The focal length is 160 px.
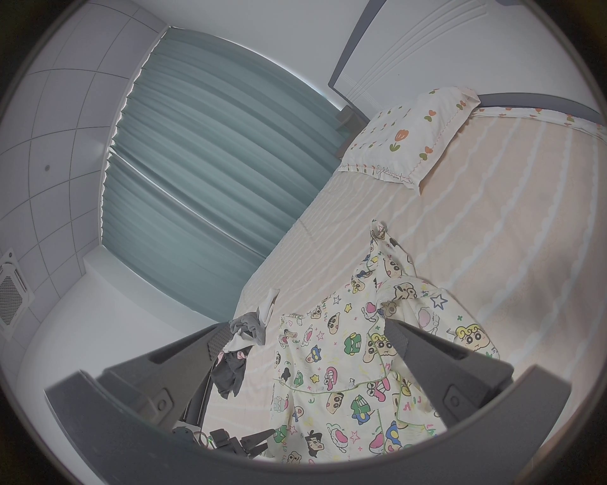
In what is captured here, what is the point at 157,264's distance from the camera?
1.845 metres

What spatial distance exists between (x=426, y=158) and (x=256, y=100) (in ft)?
4.900

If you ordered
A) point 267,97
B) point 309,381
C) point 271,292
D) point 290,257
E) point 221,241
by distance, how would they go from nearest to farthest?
point 309,381
point 271,292
point 290,257
point 267,97
point 221,241

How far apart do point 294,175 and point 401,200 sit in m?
1.244

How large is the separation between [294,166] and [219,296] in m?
1.973

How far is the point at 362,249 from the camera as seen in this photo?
44.3 cm

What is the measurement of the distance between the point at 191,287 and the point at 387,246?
2558 mm

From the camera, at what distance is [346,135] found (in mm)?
1340

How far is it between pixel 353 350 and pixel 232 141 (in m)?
1.688

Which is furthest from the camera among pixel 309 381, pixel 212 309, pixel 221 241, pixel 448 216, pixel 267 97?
pixel 212 309

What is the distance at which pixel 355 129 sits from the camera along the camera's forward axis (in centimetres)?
118.7

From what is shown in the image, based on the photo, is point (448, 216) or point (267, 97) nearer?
point (448, 216)

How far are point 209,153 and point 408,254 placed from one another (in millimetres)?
1725

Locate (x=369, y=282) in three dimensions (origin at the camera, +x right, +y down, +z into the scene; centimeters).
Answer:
(15.0, 8.8, 34.8)

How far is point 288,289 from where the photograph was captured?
28.44 inches

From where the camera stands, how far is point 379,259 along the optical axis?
1.029ft

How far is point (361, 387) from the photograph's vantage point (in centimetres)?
21.4

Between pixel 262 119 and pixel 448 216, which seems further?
pixel 262 119

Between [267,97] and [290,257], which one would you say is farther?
[267,97]

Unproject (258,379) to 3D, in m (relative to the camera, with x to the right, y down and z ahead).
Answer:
(-0.163, 0.501, 0.482)

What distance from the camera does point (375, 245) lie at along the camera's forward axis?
37.9 cm

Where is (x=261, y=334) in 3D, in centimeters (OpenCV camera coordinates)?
(-18.0, 39.7, 64.3)

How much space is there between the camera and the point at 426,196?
32.9 cm
